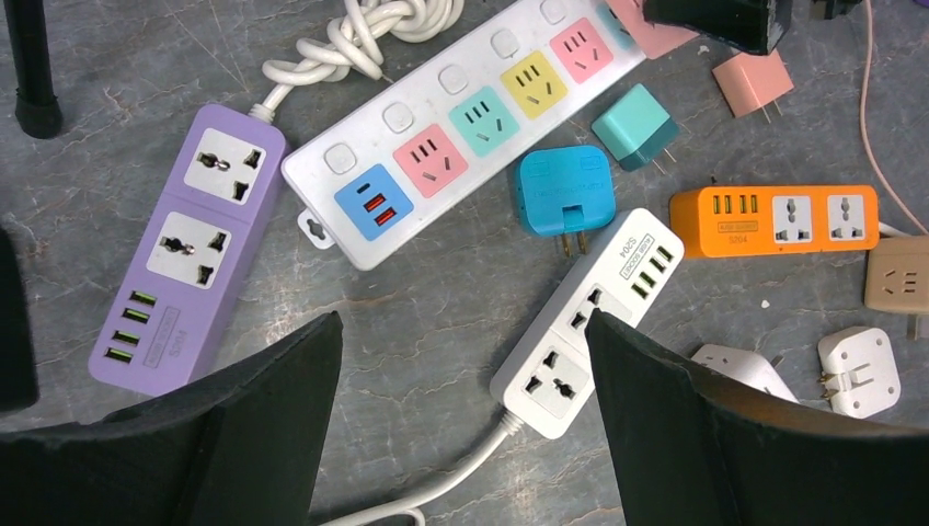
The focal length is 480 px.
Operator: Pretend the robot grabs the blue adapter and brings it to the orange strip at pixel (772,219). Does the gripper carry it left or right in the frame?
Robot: right
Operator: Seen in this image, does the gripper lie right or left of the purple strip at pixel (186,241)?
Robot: right
